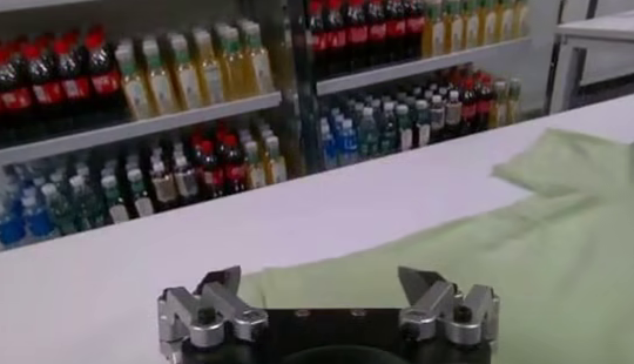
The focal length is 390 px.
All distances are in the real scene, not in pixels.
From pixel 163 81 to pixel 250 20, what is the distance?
37.7 cm

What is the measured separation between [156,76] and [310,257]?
876mm

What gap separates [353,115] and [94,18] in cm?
90.0

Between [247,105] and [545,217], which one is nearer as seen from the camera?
[545,217]

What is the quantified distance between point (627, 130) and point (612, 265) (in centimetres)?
32.1

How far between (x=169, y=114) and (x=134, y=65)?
0.519 ft

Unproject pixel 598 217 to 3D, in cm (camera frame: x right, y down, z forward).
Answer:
(27.6, 3.5, 39.2)

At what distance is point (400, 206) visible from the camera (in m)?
0.441

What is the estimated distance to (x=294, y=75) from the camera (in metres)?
1.091

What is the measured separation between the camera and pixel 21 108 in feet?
3.124

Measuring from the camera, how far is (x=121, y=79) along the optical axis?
3.370ft

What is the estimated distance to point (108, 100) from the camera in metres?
1.031

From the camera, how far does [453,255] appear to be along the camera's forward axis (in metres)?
0.363

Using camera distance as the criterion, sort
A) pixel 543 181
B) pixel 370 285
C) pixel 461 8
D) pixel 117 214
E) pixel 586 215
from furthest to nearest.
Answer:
pixel 461 8, pixel 117 214, pixel 543 181, pixel 586 215, pixel 370 285

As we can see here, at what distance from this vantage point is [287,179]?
4.316ft

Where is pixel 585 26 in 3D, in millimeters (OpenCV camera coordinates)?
(849, -493, 1257)

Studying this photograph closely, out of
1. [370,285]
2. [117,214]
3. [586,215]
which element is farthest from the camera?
[117,214]

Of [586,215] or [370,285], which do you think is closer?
[370,285]

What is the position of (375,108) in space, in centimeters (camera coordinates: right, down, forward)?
(20.4, -26.0, 138.4)

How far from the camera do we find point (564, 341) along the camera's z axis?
0.270m

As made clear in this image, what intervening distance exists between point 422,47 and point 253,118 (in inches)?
25.15

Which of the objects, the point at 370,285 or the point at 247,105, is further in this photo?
the point at 247,105

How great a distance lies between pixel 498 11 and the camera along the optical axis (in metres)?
1.377
